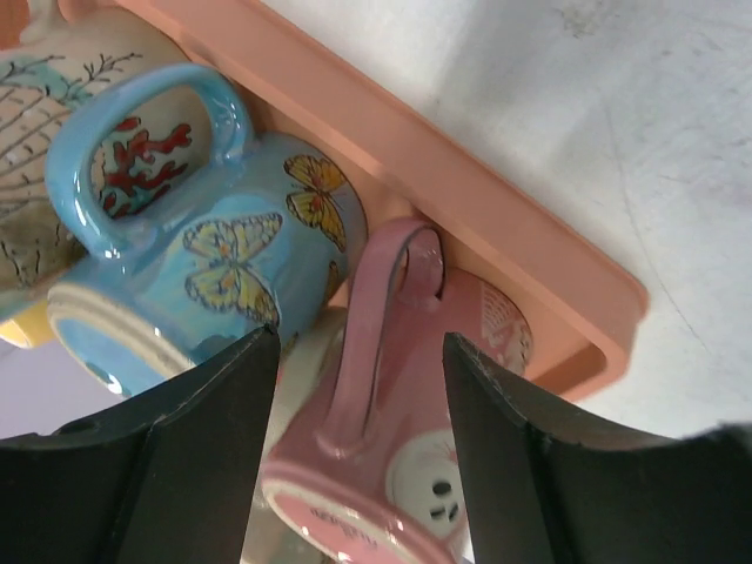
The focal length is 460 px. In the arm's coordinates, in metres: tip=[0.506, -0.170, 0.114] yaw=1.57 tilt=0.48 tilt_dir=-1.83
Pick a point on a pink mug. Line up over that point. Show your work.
Pink mug: at (394, 464)
Where the gripper would land: (394, 288)
Gap right in the picture: about 0.022 m
Gap up in the picture: about -0.036 m
Picture right, in the arm's axes = (cos(yaw), sin(yaw)) = (cos(1.57), sin(1.57)) = (0.001, 1.000)
Picture up, in the arm's axes = (-sin(yaw), cos(yaw)) = (-1.000, 0.001)
Move = gap right * picture right + gap up * picture up = 0.022 * (0.001, 1.000) + (-0.036) * (-1.000, 0.001) = (0.036, 0.022) m
Target = tip + move = (0.506, -0.170) + (0.036, 0.022) = (0.542, -0.148) m
Distance to move = sqrt(0.036^2 + 0.022^2) = 0.042 m
Lined up to begin with (within 0.02 m)? 0.042 >= 0.02, so no
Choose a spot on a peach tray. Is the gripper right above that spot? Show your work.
Peach tray: at (505, 252)
Where the gripper would land: (394, 288)
Gap right in the picture: about 0.030 m
Gap up in the picture: about 0.000 m
Picture right, in the arm's axes = (cos(yaw), sin(yaw)) = (cos(1.57), sin(1.57)) = (0.001, 1.000)
Picture up, in the arm's axes = (-sin(yaw), cos(yaw)) = (-1.000, 0.001)
Move = gap right * picture right + gap up * picture up = 0.030 * (0.001, 1.000) + 0.000 * (-1.000, 0.001) = (0.000, 0.030) m
Target = tip + move = (0.506, -0.170) + (0.000, 0.030) = (0.506, -0.140) m
Distance to move = sqrt(0.000^2 + 0.030^2) = 0.030 m
Lined up (within 0.02 m)? 0.030 >= 0.02, so no
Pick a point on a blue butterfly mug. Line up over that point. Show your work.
Blue butterfly mug: at (201, 260)
Where the gripper would land: (394, 288)
Gap right in the picture: about -0.059 m
Gap up in the picture: about 0.013 m
Picture right, in the arm's axes = (cos(yaw), sin(yaw)) = (cos(1.57), sin(1.57)) = (0.001, 1.000)
Picture up, in the arm's axes = (-sin(yaw), cos(yaw)) = (-1.000, 0.001)
Move = gap right * picture right + gap up * picture up = -0.059 * (0.001, 1.000) + 0.013 * (-1.000, 0.001) = (-0.013, -0.059) m
Target = tip + move = (0.506, -0.170) + (-0.013, -0.059) = (0.493, -0.229) m
Distance to move = sqrt((-0.013)^2 + (-0.059)^2) = 0.060 m
Lined up to begin with (within 0.02 m)? 0.060 >= 0.02, so no
